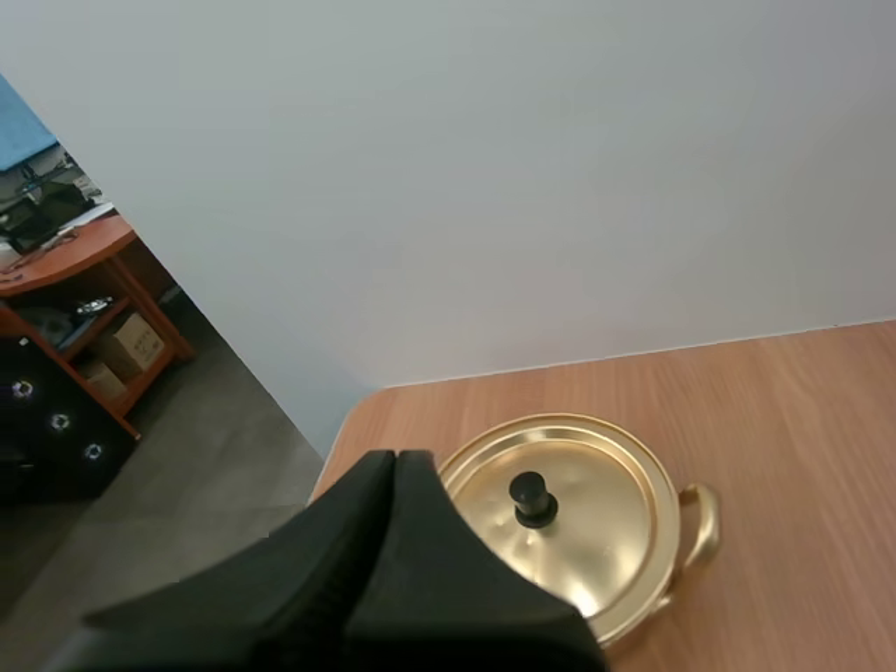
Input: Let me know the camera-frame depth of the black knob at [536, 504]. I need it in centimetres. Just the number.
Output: 32.4
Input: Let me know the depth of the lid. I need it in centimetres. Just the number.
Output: 34.5
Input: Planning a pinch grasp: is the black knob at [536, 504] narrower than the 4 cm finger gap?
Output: yes
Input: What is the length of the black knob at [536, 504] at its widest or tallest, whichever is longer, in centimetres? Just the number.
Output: 3.4
